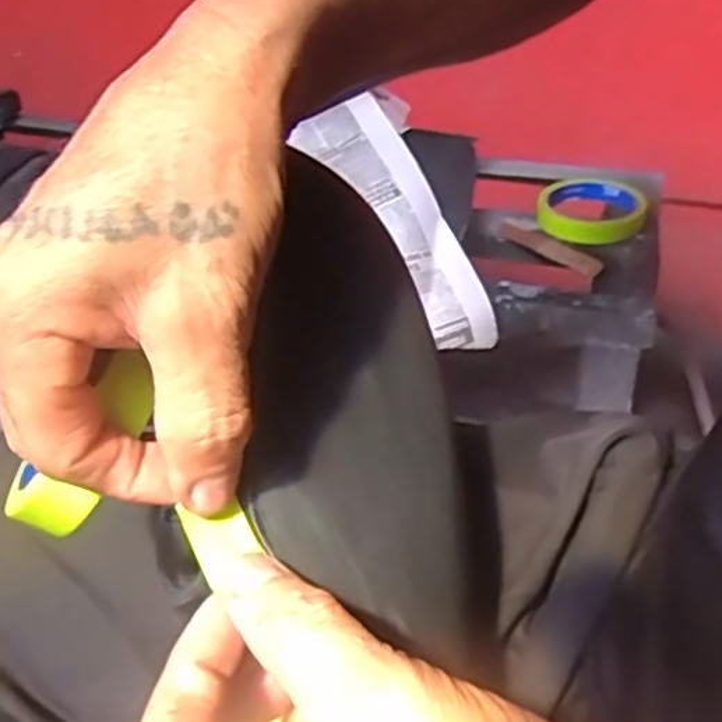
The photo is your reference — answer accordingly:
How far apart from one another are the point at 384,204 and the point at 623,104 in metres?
0.423

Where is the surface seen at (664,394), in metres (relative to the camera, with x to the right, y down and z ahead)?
(0.379, 0.042, 1.027)

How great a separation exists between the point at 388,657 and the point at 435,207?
513mm

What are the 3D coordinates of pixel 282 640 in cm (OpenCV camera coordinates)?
(-2.0, 7.1, 20.9)

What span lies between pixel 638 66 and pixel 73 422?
0.860 metres

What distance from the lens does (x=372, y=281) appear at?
1.036 feet

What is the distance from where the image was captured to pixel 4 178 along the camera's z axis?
2.572 ft

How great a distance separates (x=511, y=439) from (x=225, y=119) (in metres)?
0.293

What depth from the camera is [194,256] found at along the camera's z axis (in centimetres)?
20.4

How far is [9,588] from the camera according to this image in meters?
0.391

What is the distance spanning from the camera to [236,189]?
0.679 feet

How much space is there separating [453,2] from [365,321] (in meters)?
0.116

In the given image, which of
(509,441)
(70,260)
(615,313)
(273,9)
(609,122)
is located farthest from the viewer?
(609,122)

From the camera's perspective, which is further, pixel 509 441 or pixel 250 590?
pixel 509 441

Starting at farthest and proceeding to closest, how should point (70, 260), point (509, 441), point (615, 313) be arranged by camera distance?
point (615, 313), point (509, 441), point (70, 260)

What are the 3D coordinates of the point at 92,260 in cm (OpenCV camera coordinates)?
(-6.5, -2.4, 19.8)

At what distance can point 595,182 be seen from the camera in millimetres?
746

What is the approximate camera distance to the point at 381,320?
1.020ft

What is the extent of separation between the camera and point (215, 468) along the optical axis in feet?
0.744

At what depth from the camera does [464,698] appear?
18.9 centimetres

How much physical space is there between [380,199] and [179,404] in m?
0.471

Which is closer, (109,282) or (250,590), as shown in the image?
(109,282)

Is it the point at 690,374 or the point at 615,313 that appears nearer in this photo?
the point at 615,313
